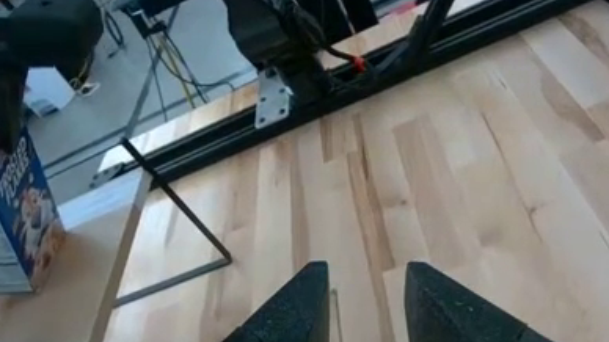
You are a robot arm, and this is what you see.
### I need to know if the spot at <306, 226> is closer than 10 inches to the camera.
no

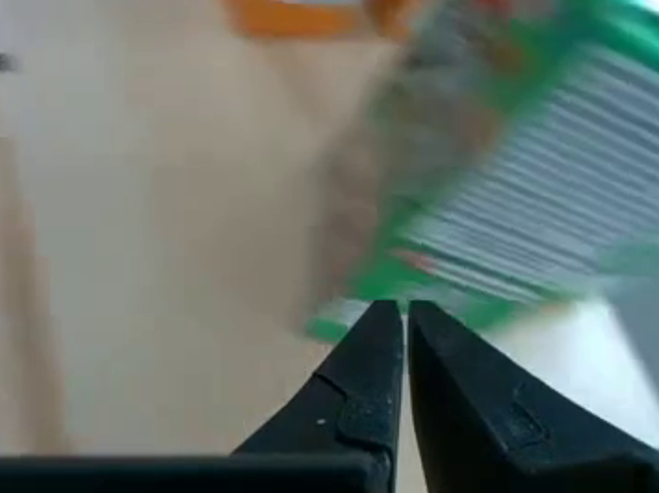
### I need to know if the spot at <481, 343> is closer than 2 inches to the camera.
no

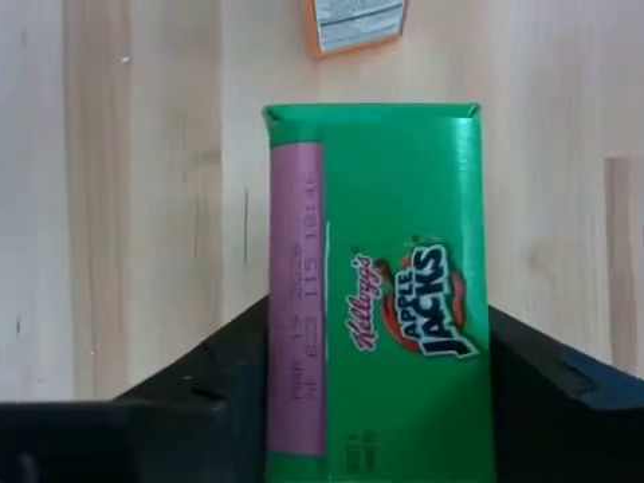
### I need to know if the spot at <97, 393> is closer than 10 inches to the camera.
yes

